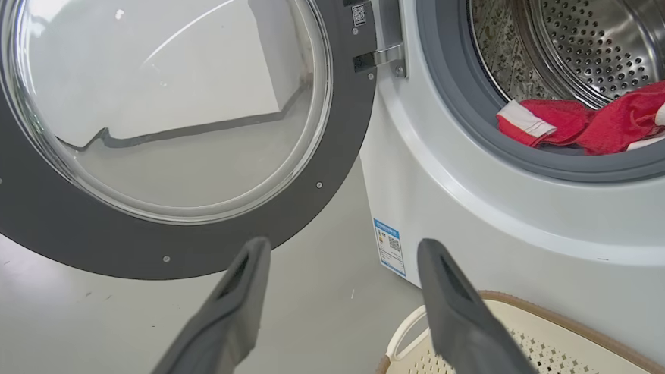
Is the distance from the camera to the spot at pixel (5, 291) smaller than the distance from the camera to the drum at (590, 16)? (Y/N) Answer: N.
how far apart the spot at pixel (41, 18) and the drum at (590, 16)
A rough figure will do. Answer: Roughly 76 centimeters.
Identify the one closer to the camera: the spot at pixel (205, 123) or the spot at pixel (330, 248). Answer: I'd say the spot at pixel (205, 123).
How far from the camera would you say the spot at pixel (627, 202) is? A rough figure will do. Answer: Maybe 35 centimeters.
